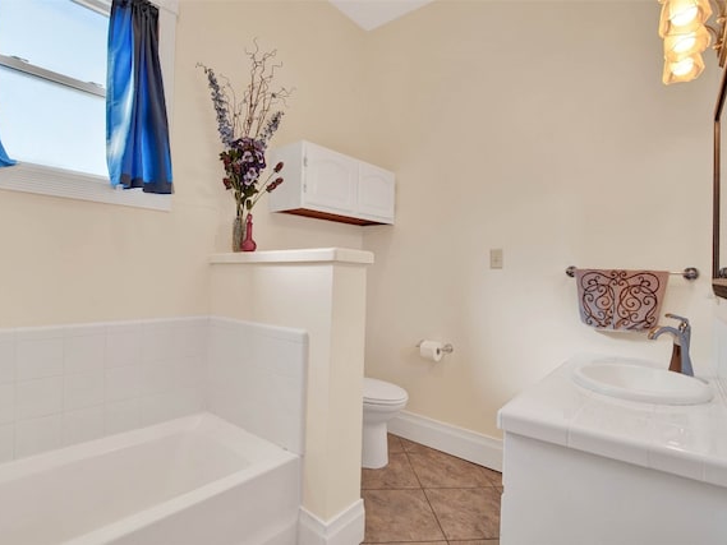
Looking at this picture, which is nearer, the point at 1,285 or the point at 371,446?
the point at 1,285

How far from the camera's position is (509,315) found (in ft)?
7.17

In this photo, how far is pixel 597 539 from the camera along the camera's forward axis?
2.96 ft

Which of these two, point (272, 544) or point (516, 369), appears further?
point (516, 369)

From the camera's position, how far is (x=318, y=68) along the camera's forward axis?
8.36ft

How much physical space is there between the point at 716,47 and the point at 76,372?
264 centimetres

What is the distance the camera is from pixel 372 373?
284cm

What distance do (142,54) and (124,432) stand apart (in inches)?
64.8

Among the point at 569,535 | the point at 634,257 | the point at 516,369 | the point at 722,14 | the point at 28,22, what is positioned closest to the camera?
the point at 569,535

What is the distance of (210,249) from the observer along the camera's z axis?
196 cm

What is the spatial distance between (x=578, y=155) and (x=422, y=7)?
154 centimetres

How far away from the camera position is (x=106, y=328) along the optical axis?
5.19 feet

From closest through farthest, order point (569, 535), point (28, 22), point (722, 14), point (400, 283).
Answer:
point (569, 535) < point (722, 14) < point (28, 22) < point (400, 283)

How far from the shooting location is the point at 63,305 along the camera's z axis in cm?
148

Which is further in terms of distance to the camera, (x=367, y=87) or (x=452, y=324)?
(x=367, y=87)

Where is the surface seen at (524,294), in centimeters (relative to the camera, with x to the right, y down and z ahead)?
(91, 12, 213)

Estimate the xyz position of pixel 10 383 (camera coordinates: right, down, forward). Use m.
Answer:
(-1.30, 0.41, 1.36)

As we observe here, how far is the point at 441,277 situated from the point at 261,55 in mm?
1739

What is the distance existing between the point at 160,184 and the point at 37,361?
2.73ft

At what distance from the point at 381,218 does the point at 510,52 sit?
1245 mm

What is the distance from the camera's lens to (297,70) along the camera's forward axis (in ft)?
7.91

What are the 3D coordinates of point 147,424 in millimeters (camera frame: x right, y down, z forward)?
(-995, 701, 1712)

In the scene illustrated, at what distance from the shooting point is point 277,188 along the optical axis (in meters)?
2.22
